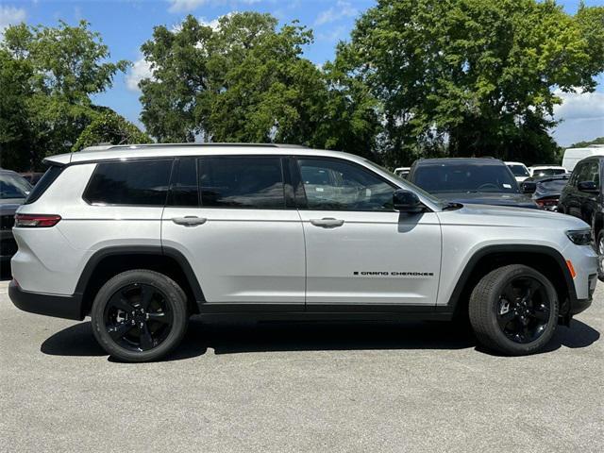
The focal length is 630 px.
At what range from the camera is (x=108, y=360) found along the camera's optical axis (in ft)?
17.9

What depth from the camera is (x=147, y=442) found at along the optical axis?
3775 millimetres

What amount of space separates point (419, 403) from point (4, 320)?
4896 mm

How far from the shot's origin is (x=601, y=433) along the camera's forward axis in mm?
3842

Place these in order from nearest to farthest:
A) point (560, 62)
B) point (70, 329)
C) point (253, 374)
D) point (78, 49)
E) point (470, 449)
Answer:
point (470, 449) → point (253, 374) → point (70, 329) → point (560, 62) → point (78, 49)

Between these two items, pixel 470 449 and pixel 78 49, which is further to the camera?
pixel 78 49

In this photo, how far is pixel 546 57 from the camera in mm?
35031

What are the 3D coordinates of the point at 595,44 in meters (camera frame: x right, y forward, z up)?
(18.48, 39.69, 11.42)

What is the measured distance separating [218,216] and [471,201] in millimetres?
4411

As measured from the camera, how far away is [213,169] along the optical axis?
5.41 m

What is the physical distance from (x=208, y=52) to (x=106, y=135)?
3051 cm

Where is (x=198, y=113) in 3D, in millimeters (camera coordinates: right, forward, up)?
(-9179, 56094, 10017)

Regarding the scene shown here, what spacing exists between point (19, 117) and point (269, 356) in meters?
46.9

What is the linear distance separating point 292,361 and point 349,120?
37.8 m

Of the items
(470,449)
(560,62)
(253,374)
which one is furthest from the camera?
(560,62)

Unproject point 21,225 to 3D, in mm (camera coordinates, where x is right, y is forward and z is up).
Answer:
(-2367, 5324, 12)

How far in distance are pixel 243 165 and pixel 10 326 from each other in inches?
130

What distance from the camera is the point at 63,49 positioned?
5141 cm

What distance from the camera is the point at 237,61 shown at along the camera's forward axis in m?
53.3

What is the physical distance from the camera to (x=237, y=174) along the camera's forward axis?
17.7 ft

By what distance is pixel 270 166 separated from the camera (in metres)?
5.43

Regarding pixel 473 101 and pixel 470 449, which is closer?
pixel 470 449
